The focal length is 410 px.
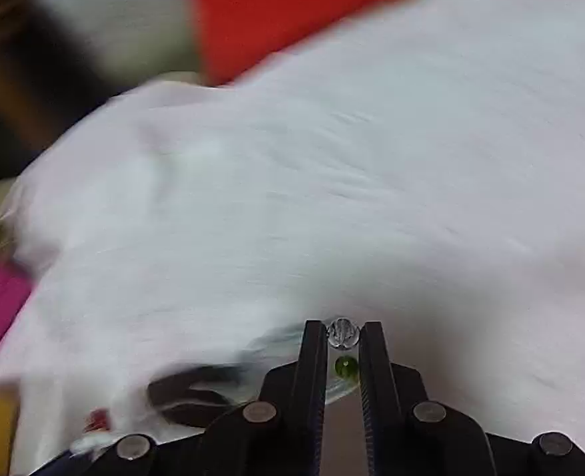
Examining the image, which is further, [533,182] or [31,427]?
[31,427]

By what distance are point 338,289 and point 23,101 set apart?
37.77 inches

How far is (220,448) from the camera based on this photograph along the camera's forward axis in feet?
0.23

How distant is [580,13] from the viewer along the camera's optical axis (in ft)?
0.89

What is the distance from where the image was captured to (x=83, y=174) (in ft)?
1.93

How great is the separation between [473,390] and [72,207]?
626mm

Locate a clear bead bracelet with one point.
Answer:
(342, 334)

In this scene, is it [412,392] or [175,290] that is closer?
[412,392]

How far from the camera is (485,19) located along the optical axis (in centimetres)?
33.9

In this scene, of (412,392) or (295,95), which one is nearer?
(412,392)

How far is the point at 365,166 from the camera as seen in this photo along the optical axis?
11.36 inches

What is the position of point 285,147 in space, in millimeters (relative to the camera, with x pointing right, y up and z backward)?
(-7, 82, -367)

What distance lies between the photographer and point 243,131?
1.440ft

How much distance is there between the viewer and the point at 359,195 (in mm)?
273

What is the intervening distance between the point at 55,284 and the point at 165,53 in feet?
2.24

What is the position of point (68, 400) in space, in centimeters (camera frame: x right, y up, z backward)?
(-21.3, -15.1, -32.1)

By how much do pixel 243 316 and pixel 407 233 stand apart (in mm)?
116

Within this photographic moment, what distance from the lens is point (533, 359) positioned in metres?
0.15
